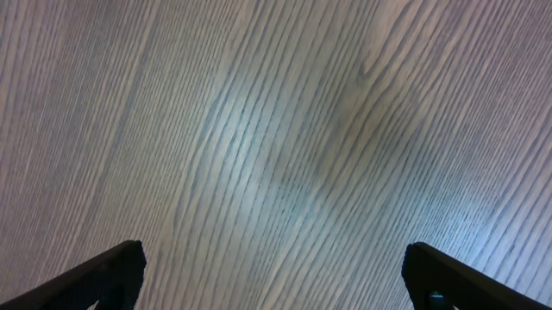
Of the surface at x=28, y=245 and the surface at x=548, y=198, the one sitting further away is the surface at x=28, y=245.
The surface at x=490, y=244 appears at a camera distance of 260 millimetres.
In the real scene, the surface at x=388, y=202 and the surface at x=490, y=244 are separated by 101 millimetres, point to point.
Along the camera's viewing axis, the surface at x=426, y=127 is 257 millimetres out.
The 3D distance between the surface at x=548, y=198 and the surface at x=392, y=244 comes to 143 millimetres.
